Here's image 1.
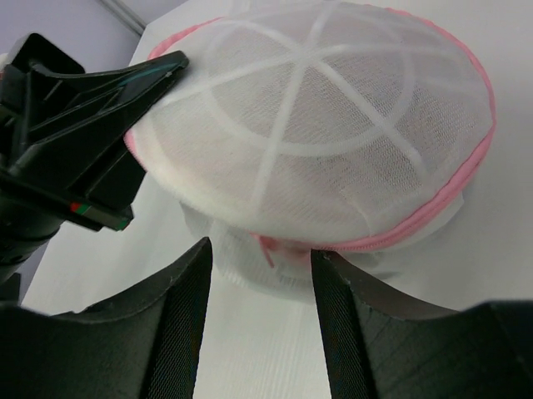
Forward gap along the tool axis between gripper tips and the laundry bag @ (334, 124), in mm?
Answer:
20 millimeters.
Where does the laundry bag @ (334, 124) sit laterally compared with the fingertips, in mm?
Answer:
28 millimeters to the right.
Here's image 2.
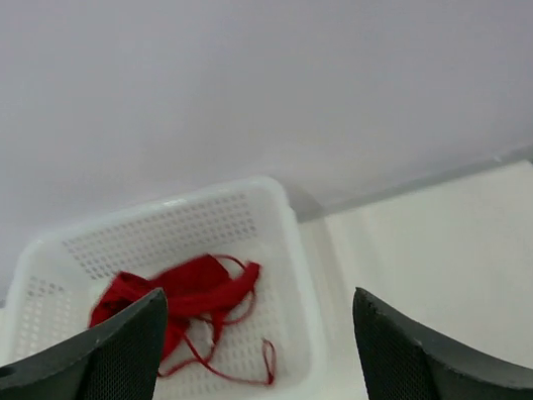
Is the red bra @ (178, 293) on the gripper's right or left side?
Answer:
Left.
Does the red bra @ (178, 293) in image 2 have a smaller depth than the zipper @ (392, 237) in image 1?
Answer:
No.
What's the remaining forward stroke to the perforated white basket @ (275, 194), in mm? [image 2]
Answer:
270 millimeters.
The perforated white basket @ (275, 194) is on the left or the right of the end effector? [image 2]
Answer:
Right.
